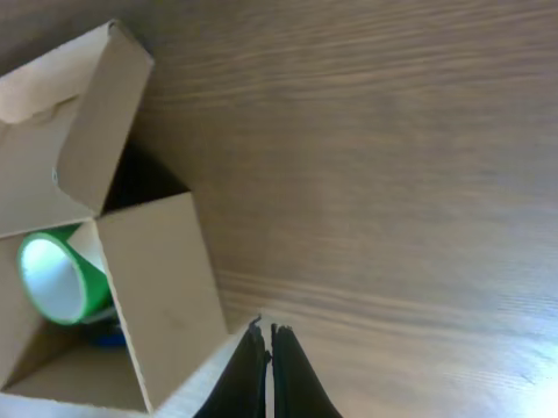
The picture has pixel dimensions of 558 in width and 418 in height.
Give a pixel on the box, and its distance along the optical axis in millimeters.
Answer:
[164, 289], 272 millimeters

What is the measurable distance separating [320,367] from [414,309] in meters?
0.093

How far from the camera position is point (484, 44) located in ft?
0.704

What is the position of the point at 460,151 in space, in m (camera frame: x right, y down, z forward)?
(0.111, -0.035, 0.231)

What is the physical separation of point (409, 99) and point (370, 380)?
20.7cm

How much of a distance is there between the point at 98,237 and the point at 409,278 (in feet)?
0.672

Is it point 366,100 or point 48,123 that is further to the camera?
point 48,123

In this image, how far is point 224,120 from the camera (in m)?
0.288

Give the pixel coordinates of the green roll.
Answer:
(55, 279)

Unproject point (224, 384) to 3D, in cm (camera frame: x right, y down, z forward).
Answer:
(-0.9, 3.1, 6.5)

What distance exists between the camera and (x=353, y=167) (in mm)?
259

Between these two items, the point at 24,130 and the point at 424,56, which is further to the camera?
the point at 24,130

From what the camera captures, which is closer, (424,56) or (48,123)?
(424,56)

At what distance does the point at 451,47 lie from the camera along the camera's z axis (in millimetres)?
221

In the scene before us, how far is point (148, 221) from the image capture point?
0.266m

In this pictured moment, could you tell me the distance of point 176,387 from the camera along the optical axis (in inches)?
10.71

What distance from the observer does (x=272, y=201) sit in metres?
0.288

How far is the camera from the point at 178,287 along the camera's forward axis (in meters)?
0.285

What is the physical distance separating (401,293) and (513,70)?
0.503 feet
